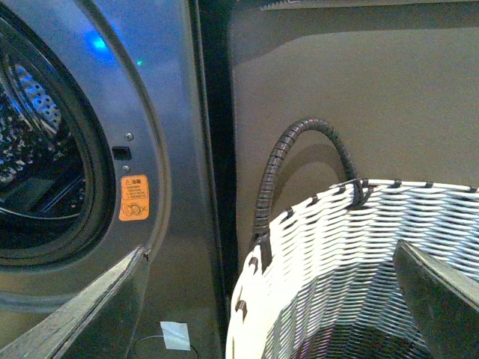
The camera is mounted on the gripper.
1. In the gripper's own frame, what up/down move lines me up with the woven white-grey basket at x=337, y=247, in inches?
6.5 inches down.
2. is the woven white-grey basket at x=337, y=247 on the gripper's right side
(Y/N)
Y.
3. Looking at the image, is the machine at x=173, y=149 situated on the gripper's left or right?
Left.
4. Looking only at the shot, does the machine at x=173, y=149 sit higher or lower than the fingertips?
Higher.
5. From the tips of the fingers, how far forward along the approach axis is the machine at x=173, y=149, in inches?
Approximately 7.9 inches.
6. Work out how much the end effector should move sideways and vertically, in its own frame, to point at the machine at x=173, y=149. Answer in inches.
3.0 inches left, then 2.1 inches down.
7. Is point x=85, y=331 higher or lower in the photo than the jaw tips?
Lower.
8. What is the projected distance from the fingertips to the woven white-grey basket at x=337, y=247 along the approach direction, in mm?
Approximately 182 millimeters.
